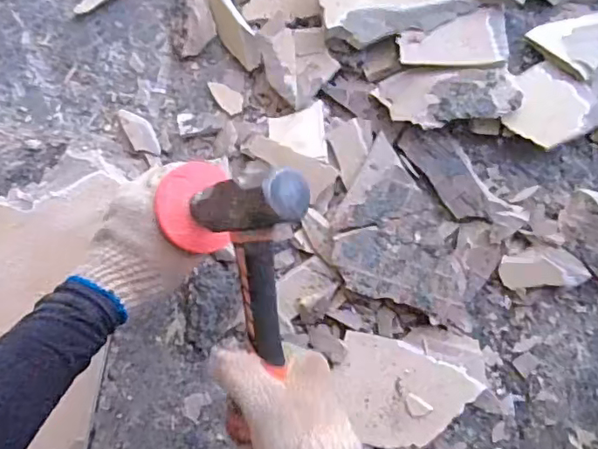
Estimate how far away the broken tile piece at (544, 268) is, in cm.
51.6
